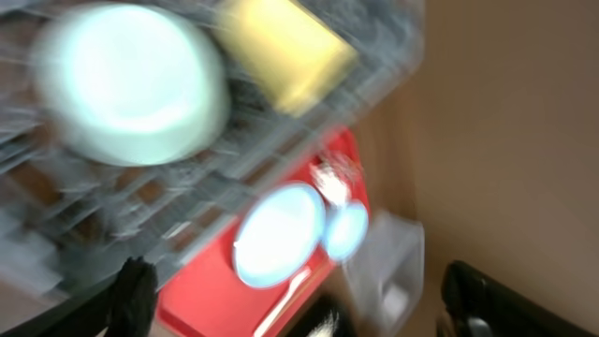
Distance between pixel (32, 283) and pixel (469, 239) please
Measure in millimetres. -> 925mm
Check which of pixel (453, 45) and pixel (469, 239) is farther from the camera. -> pixel (469, 239)
Depth estimate for pixel (460, 88), please. Measure in millimetres. -> 572mm
Is it more than 80mm from the camera to pixel (32, 283)? Yes or no? -> yes
Guess how far pixel (65, 212) is from the lens. Measure in millimetres. -> 278mm
For this image, is the camera closer to pixel (102, 34) or not, when compared with pixel (518, 138)? Yes or no? -> yes
